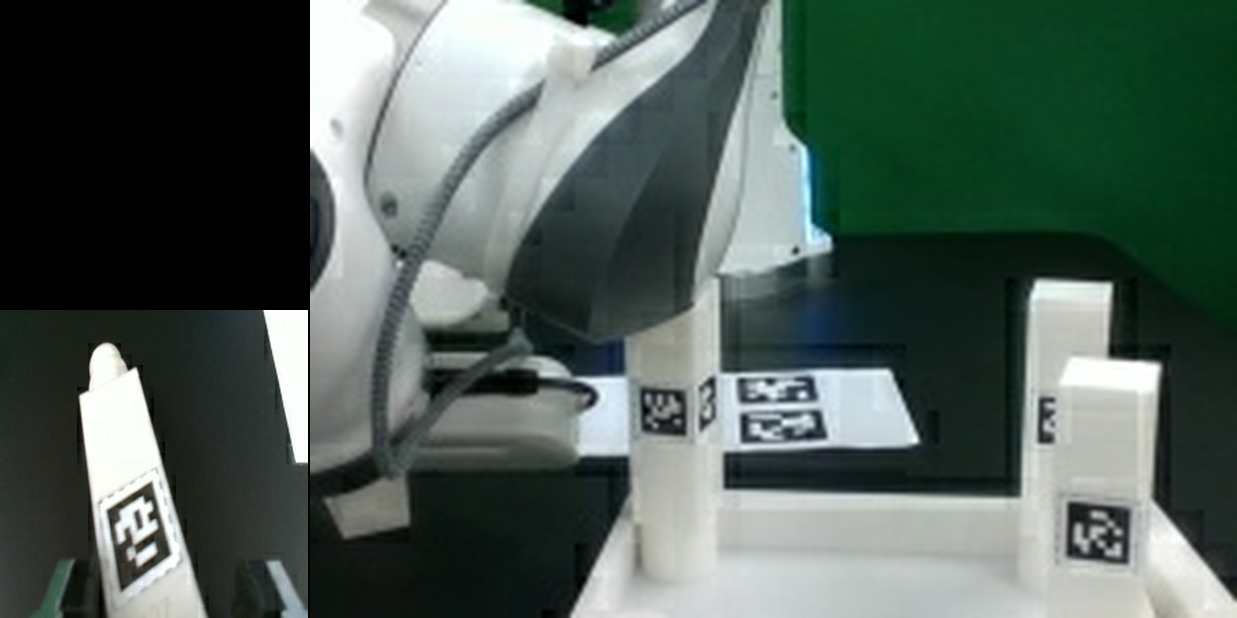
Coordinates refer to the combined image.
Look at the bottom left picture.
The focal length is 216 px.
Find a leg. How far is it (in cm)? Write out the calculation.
Position in the image: (131, 461)
Endpoints: (91, 498), (165, 477)
Apparent span = √((165 - 91)² + (498 - 477)²) = 77 px
Real span ≈ 3.1 cm
Depth = focal length · real span / apparent span = 216 · 3.1 / 77 = 8.7 cm
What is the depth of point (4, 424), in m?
0.15
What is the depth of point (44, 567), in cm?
11.4
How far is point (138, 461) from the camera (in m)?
0.09
